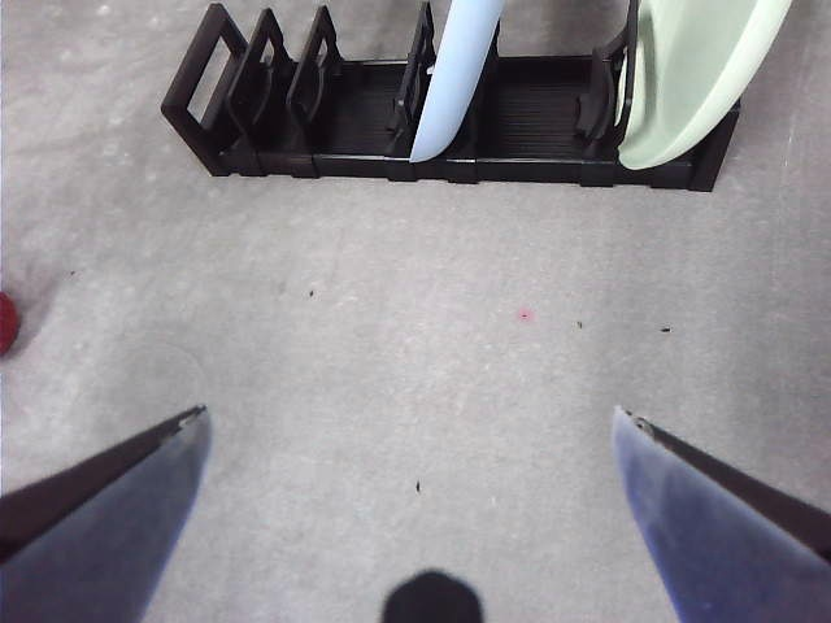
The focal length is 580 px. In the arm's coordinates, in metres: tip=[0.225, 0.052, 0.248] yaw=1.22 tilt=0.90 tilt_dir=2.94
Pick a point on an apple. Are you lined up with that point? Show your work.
Apple: pixel (7, 322)
Spot straight below the gripper: (495, 553)
Error right in the image: about -0.361 m
Error up in the image: about 0.167 m
Image right, in the arm's axes = (cos(yaw), sin(yaw)) = (cos(1.22), sin(1.22)) = (0.344, 0.939)
Image up, in the arm's axes = (-sin(yaw), cos(yaw)) = (-0.939, 0.344)
Move = error right * image right + error up * image up = -0.361 * (0.344, 0.939) + 0.167 * (-0.939, 0.344) = (-0.281, -0.282) m
New position = tip + move = (0.225, 0.052) + (-0.281, -0.282) = (-0.056, -0.230) m
Length of the move = sqrt((-0.281)^2 + (-0.282)^2) = 0.398 m
Lined up (within 0.02 m)? 0.398 >= 0.02, so no
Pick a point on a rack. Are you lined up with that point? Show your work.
Rack: pixel (407, 168)
Spot straight below the gripper: (495, 553)
Error right in the image: about -0.051 m
Error up in the image: about 0.273 m
Image right, in the arm's axes = (cos(yaw), sin(yaw)) = (cos(1.22), sin(1.22)) = (0.344, 0.939)
Image up, in the arm's axes = (-sin(yaw), cos(yaw)) = (-0.939, 0.344)
Move = error right * image right + error up * image up = -0.051 * (0.344, 0.939) + 0.273 * (-0.939, 0.344) = (-0.274, 0.046) m
New position = tip + move = (0.225, 0.052) + (-0.274, 0.046) = (-0.049, 0.098) m
Length of the move = sqrt((-0.274)^2 + 0.046^2) = 0.278 m
Lined up (within 0.02 m)? 0.278 >= 0.02, so no
